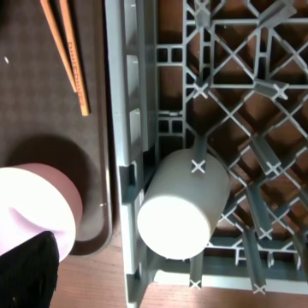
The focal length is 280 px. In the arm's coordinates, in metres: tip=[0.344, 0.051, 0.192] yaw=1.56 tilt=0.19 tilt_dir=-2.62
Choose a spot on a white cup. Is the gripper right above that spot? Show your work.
White cup: pixel (179, 205)
Where the gripper would land: (195, 143)
Error right in the image ≈ -0.010 m
Error up in the image ≈ -0.034 m
Image right, in the arm's axes = (cos(yaw), sin(yaw)) = (cos(1.56), sin(1.56)) = (0.011, 1.000)
Image up, in the arm's axes = (-sin(yaw), cos(yaw)) = (-1.000, 0.011)
Move = error right * image right + error up * image up = -0.010 * (0.011, 1.000) + (-0.034) * (-1.000, 0.011) = (0.034, -0.010) m
Target = tip + move = (0.344, 0.051) + (0.034, -0.010) = (0.378, 0.041) m
Distance to move = sqrt(0.034^2 + (-0.010)^2) = 0.035 m
Lined up (within 0.02 m)? 0.035 >= 0.02, so no
